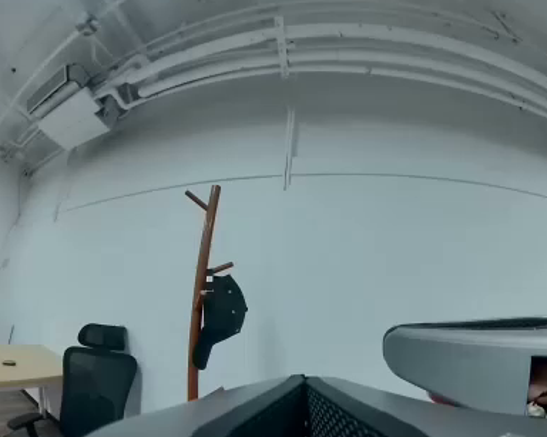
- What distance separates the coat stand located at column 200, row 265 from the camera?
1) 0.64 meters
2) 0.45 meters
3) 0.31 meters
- 1
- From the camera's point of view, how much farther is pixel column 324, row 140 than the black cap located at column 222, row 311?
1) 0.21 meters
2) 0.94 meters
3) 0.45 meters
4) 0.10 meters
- 2
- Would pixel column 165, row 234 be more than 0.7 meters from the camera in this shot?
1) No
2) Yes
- 2
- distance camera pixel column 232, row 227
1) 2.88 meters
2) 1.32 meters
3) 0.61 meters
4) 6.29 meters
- 2
